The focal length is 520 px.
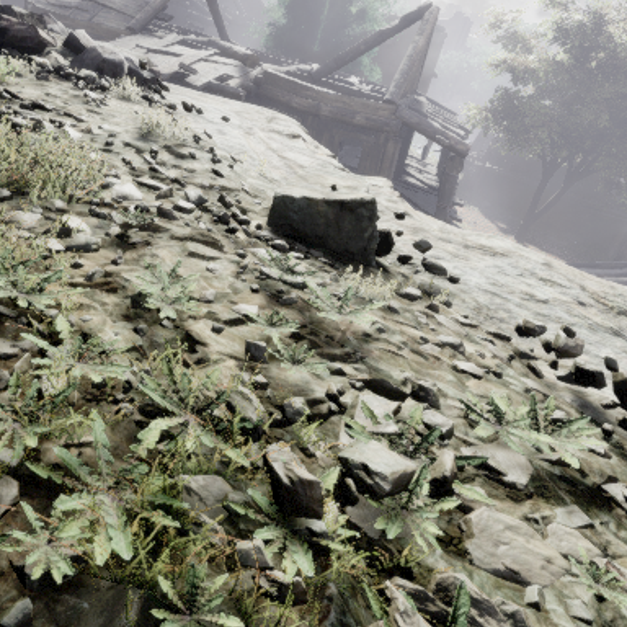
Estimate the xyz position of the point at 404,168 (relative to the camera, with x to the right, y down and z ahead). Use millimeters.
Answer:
(3769, -6323, 23022)

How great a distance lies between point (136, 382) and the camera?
4.97 ft

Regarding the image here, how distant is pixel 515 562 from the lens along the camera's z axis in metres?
1.44

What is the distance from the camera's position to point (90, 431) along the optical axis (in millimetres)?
1315

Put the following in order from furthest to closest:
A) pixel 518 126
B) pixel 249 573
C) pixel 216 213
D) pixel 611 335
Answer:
pixel 518 126 → pixel 611 335 → pixel 216 213 → pixel 249 573

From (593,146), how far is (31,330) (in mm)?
28438

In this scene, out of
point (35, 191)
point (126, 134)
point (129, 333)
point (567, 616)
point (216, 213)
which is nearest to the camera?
point (567, 616)

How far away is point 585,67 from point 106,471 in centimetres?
3086

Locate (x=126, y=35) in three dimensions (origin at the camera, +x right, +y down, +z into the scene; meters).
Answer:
(-6.46, -9.65, 16.61)

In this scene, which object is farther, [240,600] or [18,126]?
[18,126]

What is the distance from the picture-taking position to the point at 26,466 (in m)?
1.08

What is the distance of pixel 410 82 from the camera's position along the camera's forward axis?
19411 mm

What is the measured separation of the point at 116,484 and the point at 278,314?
1.12 m

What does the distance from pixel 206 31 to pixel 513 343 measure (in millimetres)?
40578

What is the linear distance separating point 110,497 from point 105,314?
31.2 inches

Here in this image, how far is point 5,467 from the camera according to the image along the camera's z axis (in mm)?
1095

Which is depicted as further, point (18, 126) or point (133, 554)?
point (18, 126)

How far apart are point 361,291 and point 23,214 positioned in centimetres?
166

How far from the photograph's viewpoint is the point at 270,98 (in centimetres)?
1653

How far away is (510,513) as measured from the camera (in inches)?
64.5

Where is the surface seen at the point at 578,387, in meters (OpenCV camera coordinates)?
(1.27, 0.35, 2.85)

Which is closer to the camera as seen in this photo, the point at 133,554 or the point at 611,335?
the point at 133,554

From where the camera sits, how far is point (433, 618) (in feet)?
4.05
